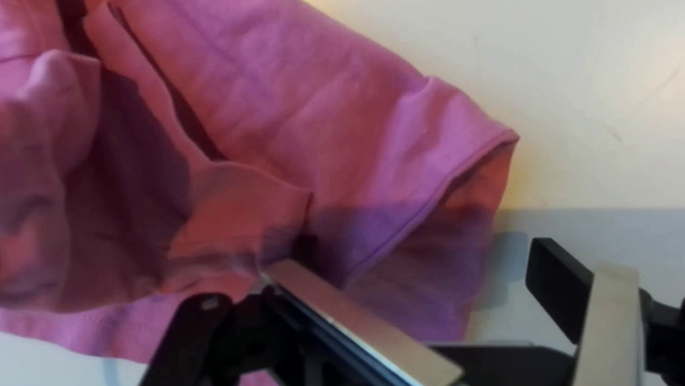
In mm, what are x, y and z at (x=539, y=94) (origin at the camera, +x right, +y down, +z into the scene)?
(73, -37, 150)

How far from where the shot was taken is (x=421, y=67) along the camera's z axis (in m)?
0.15

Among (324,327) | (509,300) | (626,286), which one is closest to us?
(324,327)

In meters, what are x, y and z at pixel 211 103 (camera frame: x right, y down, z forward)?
(-0.049, -0.034, 0.154)

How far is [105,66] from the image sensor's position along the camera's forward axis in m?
0.15

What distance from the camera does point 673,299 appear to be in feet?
0.54

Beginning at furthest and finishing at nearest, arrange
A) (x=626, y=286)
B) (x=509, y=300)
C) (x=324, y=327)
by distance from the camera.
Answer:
(x=509, y=300)
(x=626, y=286)
(x=324, y=327)

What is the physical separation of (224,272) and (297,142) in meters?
0.06

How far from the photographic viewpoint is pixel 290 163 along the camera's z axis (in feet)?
0.49

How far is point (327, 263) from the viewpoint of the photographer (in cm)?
14.4

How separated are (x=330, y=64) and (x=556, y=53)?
0.08 meters

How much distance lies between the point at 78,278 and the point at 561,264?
0.542 ft

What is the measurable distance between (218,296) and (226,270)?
0.05 meters

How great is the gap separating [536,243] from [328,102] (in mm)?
97

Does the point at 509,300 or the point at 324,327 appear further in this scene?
the point at 509,300

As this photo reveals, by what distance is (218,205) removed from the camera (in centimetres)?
14.7

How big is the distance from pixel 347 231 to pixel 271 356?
1.91 inches

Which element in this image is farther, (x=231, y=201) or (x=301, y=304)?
(x=231, y=201)

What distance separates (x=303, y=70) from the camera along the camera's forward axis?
146 millimetres

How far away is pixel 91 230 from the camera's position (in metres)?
0.14

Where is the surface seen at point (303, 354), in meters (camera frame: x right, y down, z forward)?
(-0.009, 0.039, 0.097)

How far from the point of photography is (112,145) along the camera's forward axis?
0.15 metres

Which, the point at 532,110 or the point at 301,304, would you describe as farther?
the point at 532,110
